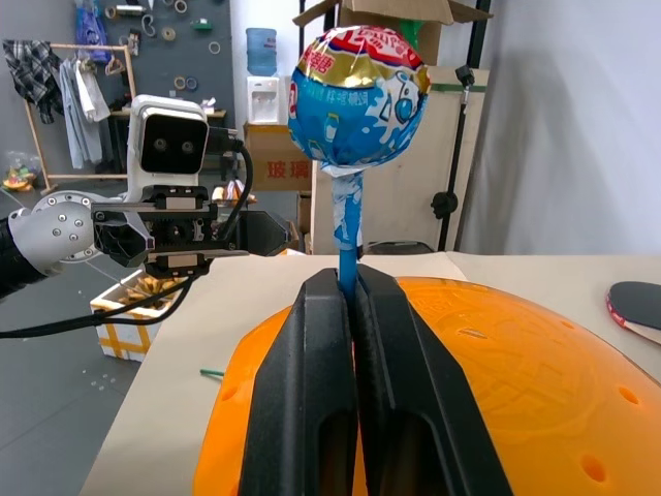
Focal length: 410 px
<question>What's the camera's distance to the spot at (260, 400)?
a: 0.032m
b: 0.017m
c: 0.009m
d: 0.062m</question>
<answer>d</answer>
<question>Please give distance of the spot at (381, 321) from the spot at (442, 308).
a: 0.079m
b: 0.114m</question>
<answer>a</answer>
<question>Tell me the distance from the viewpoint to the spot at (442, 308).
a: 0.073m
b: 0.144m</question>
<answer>b</answer>
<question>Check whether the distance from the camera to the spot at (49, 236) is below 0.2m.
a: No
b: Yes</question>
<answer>a</answer>
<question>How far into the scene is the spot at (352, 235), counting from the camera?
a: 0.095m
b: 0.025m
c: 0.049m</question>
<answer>a</answer>
